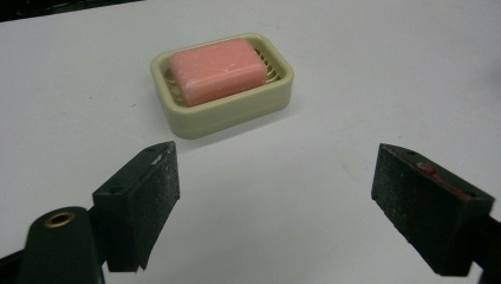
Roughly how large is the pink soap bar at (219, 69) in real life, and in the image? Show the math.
Actual span ≈ 7.4 cm
Opposite edges: (177, 81), (259, 58)
Span in the image = √((259 − 177)² + (81 − 58)²) = 85 px
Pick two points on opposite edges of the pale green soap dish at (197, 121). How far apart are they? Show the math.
Actual span ≈ 12.0 cm
Opposite edges: (162, 101), (284, 60)
Span in the image = √((284 − 162)² + (101 − 60)²) = 129 px
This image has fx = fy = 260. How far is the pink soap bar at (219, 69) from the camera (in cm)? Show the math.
Distance = focal length × actual span / span in the image = 260 × 7.4 / 85 = 22.6 cm
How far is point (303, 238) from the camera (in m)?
0.187
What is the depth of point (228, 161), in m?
0.220
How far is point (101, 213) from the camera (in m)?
0.064
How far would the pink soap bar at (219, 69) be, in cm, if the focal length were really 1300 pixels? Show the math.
Distance = focal length × actual span / span in the image = 1300 × 7.4 / 85 = 113.2 cm
